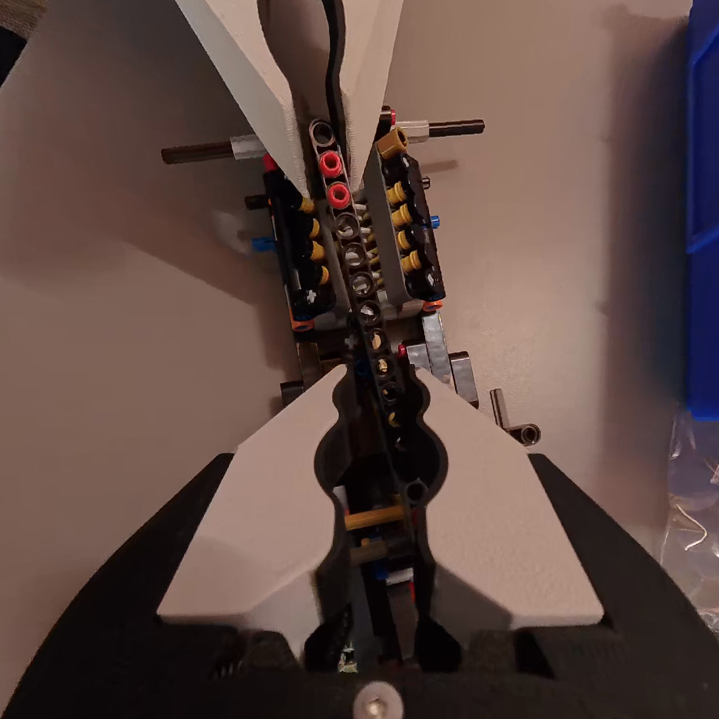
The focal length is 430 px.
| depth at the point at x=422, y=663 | 0.14 m. |
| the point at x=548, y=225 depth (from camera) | 0.19 m. |
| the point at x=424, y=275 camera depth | 0.15 m. |
